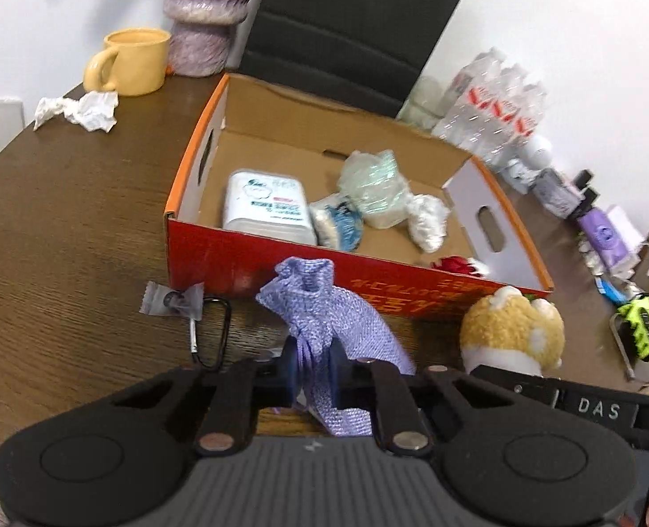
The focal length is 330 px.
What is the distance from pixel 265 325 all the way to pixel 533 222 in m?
0.57

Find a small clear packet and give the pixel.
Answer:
(169, 303)

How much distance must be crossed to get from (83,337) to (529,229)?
2.116 feet

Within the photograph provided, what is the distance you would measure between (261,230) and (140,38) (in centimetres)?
39.1

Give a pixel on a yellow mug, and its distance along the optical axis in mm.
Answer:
(132, 61), 308 mm

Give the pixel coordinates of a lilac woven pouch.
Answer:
(330,312)

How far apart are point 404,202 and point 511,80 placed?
441 millimetres

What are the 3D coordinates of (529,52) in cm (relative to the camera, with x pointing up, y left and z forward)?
(41.1, -40.6, 45.8)

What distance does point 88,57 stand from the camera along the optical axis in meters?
0.45

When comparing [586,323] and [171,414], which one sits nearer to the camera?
[171,414]

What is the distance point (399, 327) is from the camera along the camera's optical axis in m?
0.26

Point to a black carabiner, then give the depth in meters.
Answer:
(212, 334), 0.205 meters

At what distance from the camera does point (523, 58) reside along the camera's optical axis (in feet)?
1.54

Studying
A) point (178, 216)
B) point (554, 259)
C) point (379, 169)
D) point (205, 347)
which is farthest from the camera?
point (554, 259)

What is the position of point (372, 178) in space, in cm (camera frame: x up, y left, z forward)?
(7.8, -4.4, 29.6)

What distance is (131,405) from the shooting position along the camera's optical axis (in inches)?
2.72

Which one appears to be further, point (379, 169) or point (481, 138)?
point (481, 138)

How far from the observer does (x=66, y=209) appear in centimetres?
21.5

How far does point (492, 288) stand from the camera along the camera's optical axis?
0.787 ft

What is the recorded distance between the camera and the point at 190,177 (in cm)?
20.2

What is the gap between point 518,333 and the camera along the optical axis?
18.9 centimetres
